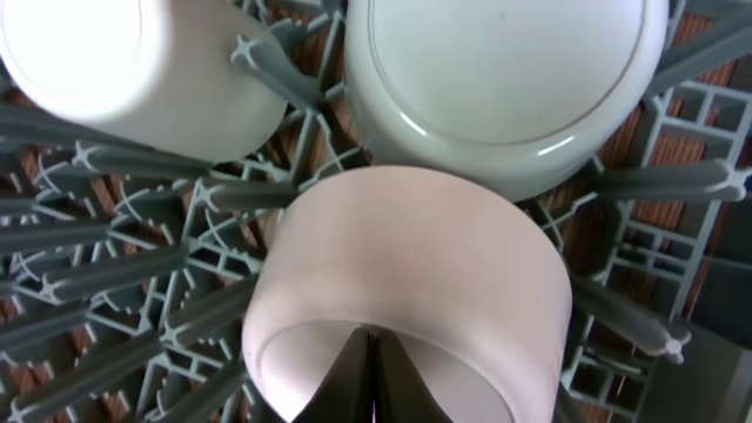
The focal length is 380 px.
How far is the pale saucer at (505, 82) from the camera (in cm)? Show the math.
True span ≈ 9.0 cm
Opposite edges: (351, 101), (637, 101)
Span in the image = 637 - 351 = 286 px
Depth = focal length × true span / span in the image = 380 × 9.0 / 286 = 12.0 cm
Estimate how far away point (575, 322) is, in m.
0.19
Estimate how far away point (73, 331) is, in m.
0.24
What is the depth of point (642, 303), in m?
0.20
